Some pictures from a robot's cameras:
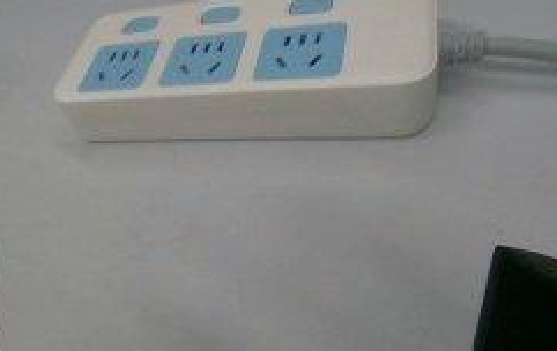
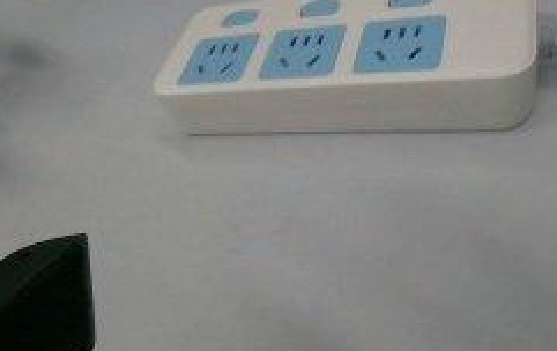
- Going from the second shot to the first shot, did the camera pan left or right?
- Right.
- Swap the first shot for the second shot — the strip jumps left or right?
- Right.
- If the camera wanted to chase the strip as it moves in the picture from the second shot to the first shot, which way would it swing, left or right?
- Left.
